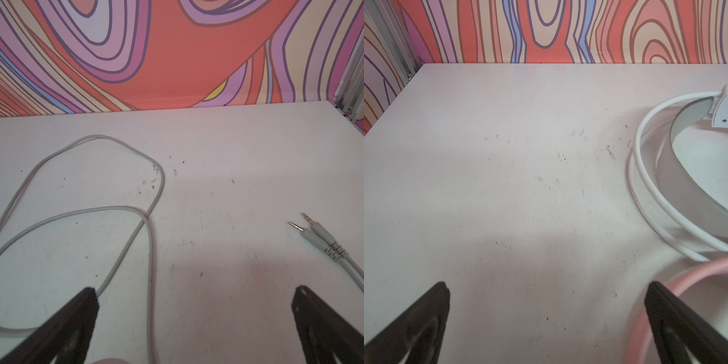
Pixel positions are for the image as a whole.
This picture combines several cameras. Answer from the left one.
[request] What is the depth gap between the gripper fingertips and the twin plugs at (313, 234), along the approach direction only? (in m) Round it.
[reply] 0.09 metres
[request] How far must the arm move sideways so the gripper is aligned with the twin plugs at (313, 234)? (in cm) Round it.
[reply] right by 11 centimetres
